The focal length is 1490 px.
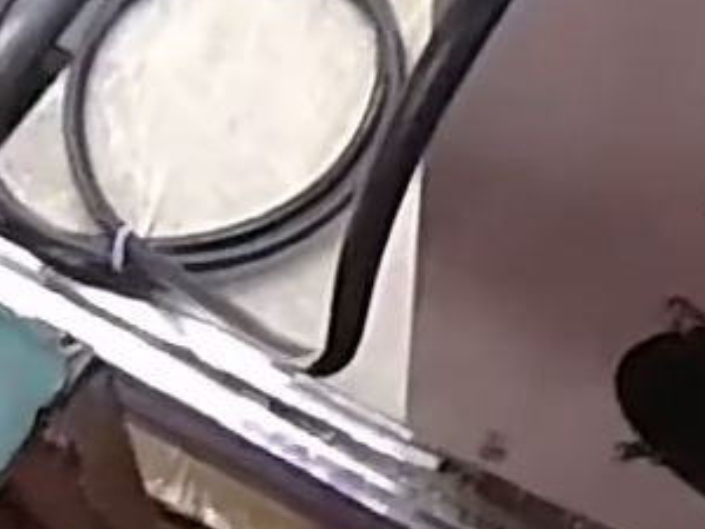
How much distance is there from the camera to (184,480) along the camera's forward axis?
1.191 metres

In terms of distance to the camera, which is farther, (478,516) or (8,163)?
(8,163)

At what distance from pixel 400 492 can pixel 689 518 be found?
0.149 m

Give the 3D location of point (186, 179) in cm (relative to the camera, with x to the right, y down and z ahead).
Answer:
(-9.0, -4.6, 80.7)

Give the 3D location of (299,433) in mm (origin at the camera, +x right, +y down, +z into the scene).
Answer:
(-27, 85, 745)

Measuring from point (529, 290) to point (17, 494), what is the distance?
604 mm

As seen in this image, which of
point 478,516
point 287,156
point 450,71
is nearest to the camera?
point 450,71

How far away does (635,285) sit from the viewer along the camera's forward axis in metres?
0.532

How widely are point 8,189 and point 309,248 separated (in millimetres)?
166

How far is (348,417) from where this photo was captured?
748 millimetres

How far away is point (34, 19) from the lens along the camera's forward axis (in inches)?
35.00

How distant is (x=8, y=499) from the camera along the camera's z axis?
3.441 ft

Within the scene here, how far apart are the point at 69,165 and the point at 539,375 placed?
12.47 inches

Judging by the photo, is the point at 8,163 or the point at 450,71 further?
the point at 8,163

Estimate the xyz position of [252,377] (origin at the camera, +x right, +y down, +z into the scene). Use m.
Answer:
(-0.052, 0.058, 0.769)

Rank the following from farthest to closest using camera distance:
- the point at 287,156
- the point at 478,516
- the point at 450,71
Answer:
the point at 287,156 > the point at 478,516 > the point at 450,71

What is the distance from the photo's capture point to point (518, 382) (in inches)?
24.88

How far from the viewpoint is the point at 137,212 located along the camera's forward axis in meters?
0.796

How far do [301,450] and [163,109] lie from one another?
0.216 metres

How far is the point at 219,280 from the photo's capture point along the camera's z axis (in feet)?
2.450

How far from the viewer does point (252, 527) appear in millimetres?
1172

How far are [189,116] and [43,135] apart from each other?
0.082 m
